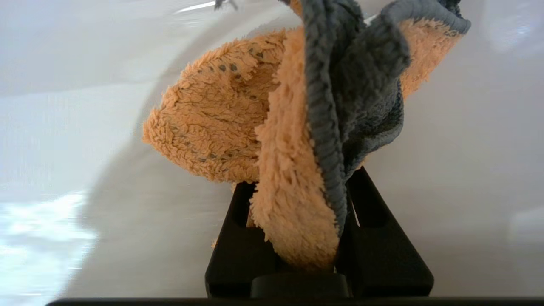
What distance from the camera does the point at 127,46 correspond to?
0.430 ft

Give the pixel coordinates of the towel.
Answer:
(238,128)

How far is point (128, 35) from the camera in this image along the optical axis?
0.130 meters
